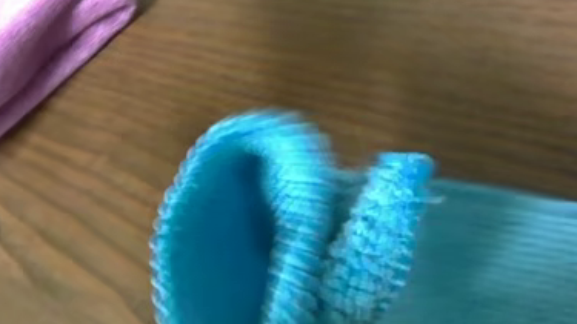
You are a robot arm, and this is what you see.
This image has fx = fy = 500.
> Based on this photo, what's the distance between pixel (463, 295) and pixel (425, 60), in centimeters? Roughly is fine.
9 centimeters
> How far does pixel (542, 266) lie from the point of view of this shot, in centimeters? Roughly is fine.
15 centimeters
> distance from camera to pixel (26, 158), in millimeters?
256 millimeters
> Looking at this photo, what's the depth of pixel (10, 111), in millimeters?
258 millimeters
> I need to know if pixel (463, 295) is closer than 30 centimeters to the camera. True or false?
true
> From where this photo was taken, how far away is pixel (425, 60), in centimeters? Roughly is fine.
19 centimeters
